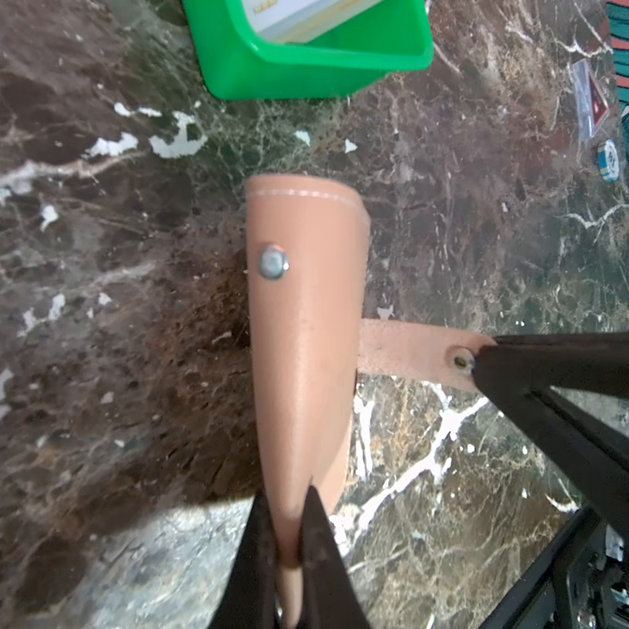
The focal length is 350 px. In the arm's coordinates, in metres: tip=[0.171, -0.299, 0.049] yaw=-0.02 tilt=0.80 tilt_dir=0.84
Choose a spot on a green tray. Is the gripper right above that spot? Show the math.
Green tray: pixel (381, 42)
Going straight down, the gripper lands at: (221, 467)
Error right in the picture ≈ 0.061 m
Error up in the picture ≈ 0.162 m
Picture right, in the arm's axes = (cos(yaw), sin(yaw)) = (cos(-0.02), sin(-0.02)) = (1.000, -0.020)
Picture up, in the arm's axes = (-sin(yaw), cos(yaw)) = (0.020, 1.000)
Move = error right · picture right + error up · picture up = 0.061 · (1.000, -0.020) + 0.162 · (0.020, 1.000) = (0.064, 0.161) m
Goal = tip + move = (0.171, -0.299) + (0.064, 0.161) = (0.235, -0.138) m
Length of the move = √(0.064² + 0.161²) = 0.173 m
Lined up (within 0.02 m)? 0.173 ≥ 0.02, so no
